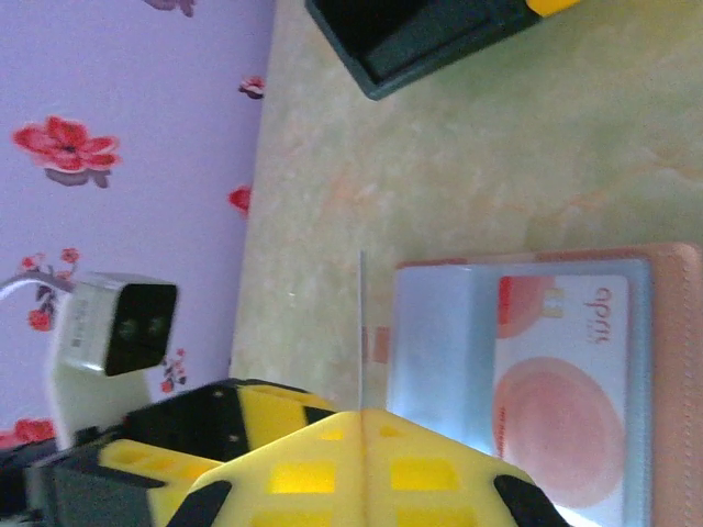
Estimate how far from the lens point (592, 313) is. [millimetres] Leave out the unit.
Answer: 152
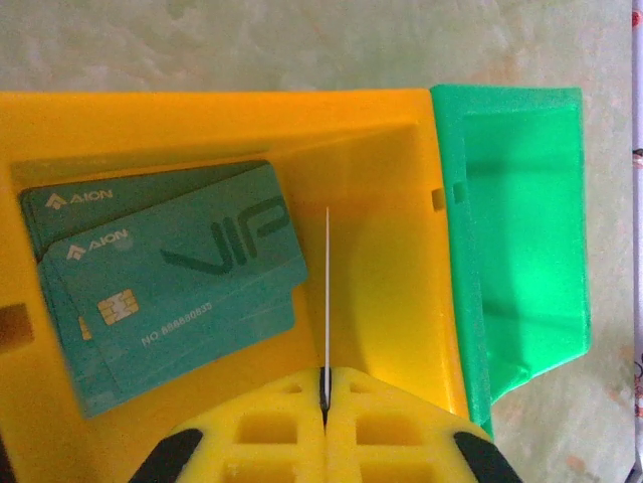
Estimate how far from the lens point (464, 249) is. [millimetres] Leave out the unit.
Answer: 133
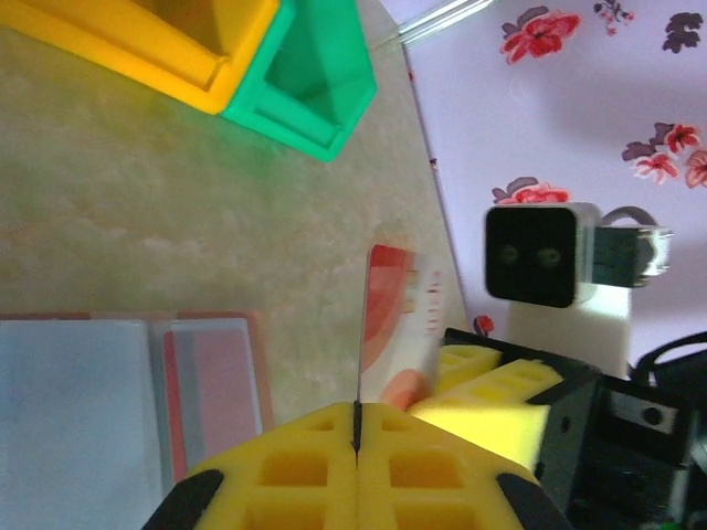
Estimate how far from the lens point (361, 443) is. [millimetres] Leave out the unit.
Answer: 72
